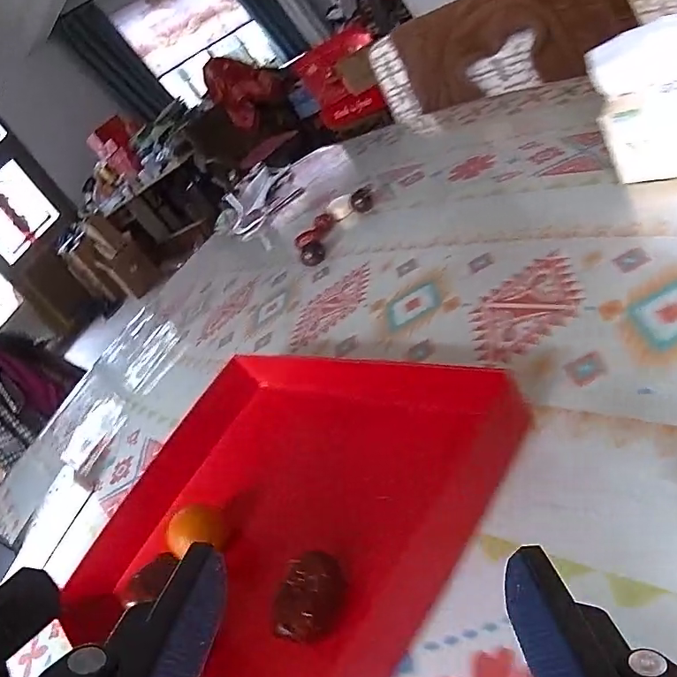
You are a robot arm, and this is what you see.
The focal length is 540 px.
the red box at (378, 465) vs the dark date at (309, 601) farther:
the red box
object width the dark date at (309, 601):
2.8 cm
